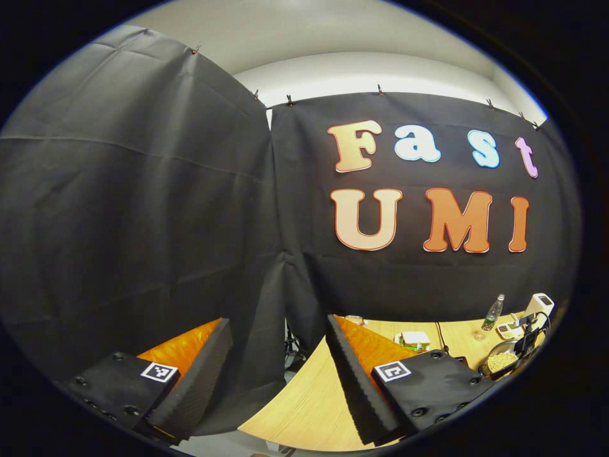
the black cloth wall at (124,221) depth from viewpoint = 35 cm
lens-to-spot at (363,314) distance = 81 cm
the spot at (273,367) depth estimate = 89 cm
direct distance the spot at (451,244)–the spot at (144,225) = 104 cm
